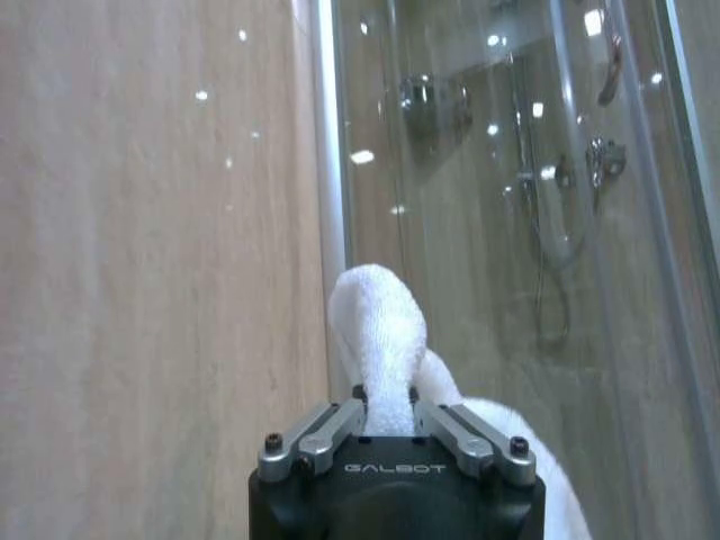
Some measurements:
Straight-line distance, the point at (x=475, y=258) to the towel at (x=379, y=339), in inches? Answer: 14.9
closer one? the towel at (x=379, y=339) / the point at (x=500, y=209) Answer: towel at (x=379, y=339)
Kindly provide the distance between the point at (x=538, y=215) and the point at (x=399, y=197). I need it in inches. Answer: 8.2
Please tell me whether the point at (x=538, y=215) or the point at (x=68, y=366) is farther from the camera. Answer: point at (x=538, y=215)
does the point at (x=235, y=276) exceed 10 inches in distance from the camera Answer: yes
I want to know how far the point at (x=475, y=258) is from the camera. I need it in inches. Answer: 21.9
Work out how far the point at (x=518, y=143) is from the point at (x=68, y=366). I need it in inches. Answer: 22.1
